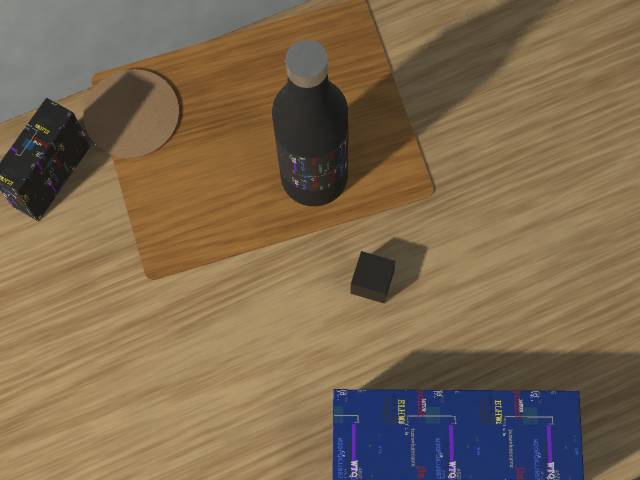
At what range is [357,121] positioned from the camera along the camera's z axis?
3.792 feet

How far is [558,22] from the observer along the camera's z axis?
118.5 cm

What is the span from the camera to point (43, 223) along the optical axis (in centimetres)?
113.4

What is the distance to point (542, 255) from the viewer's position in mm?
1115

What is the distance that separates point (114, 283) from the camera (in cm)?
111.5

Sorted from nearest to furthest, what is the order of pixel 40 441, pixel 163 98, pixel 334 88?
pixel 334 88 < pixel 40 441 < pixel 163 98

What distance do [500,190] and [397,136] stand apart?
10.4 centimetres

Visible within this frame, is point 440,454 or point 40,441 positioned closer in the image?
point 440,454

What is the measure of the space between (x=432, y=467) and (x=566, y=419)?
111mm

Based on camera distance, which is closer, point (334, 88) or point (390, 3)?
point (334, 88)

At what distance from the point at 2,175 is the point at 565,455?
509 millimetres

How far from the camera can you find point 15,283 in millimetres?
1117

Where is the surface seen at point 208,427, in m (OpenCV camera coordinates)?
(-0.093, 0.157, 1.075)

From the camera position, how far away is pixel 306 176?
106.2 centimetres

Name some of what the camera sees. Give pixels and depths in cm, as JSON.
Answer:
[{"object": "bottle", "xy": [311, 128], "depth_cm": 98.4}, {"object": "coaster", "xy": [131, 114], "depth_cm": 115.8}]

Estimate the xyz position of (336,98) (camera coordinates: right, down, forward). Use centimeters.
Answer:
(1.3, -10.8, 98.5)

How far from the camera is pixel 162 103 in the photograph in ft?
3.808

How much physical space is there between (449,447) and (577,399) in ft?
0.353
